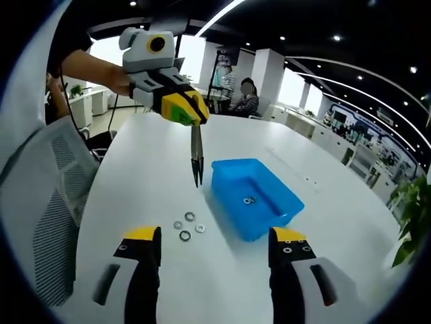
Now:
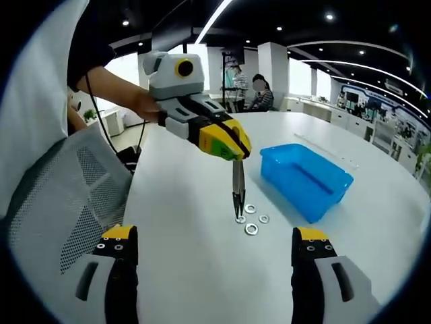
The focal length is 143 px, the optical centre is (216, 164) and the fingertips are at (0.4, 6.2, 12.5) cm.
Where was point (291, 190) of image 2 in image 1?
[235, 207]
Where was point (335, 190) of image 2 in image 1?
[285, 211]
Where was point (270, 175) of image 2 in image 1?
[218, 189]
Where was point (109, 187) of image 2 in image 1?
[76, 175]
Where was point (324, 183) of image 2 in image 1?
[276, 203]
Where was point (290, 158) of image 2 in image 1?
[245, 173]
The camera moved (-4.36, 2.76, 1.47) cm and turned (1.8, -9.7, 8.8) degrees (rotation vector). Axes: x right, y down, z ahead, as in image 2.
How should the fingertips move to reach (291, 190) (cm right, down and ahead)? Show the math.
Same point in image 1: (235, 207)
Lens distortion: too large to triangulate
Depth ~ 20.3 cm
Right of the camera ~ 12.1 cm
Down from the camera ~ 4.1 cm
From the fingertips = (right, down, depth) - fingertips = (12.1, 4.1, 20.3) - (0.4, 6.2, 12.5) = (11.7, -2.1, 7.8) cm
If I closed now, would that point be between the fingertips? no
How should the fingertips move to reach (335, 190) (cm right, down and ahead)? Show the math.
Same point in image 1: (285, 211)
Lens distortion: too large to triangulate
Depth ~ 20.2 cm
Right of the camera ~ 23.1 cm
Down from the camera ~ 4.9 cm
From the fingertips = (right, down, depth) - fingertips = (23.1, 4.9, 20.2) - (0.4, 6.2, 12.5) = (22.7, -1.3, 7.7) cm
If I closed now, would that point be between the fingertips? no
